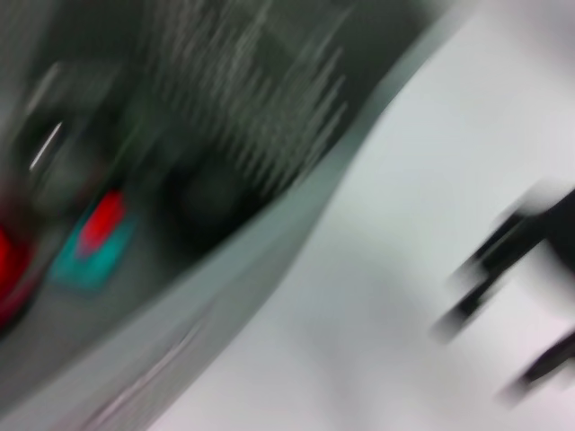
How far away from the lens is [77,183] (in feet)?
1.270

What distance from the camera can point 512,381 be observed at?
0.417m

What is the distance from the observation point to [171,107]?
0.433m

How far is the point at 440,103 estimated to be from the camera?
23.55 inches

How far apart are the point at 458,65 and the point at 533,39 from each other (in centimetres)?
14.4

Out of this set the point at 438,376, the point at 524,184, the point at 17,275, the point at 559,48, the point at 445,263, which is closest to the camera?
the point at 17,275

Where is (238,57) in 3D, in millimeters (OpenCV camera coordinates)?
(-29, -109, 369)

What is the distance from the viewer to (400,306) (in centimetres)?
42.7

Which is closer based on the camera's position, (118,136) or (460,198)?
(118,136)

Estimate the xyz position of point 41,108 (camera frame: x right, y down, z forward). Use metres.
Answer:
(-0.183, -0.085, 0.422)

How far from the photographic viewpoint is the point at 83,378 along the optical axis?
0.172m

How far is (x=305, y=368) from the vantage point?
373mm

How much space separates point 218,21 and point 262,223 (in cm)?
19.7

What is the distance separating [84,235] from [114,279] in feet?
0.118

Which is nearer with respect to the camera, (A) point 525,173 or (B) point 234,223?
(B) point 234,223

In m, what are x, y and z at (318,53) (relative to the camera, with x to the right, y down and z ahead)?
(0.023, -0.101, 0.333)

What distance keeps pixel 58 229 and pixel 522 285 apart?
37.7 centimetres

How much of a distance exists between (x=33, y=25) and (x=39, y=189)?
112 millimetres

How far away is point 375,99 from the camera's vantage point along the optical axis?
9.19 inches

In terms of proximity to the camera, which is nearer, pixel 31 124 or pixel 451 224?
pixel 31 124

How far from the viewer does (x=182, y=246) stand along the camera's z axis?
0.380 m

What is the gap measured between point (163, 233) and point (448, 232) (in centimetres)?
25.3

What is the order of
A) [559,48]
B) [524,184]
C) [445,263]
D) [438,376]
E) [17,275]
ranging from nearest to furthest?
[17,275], [438,376], [445,263], [524,184], [559,48]
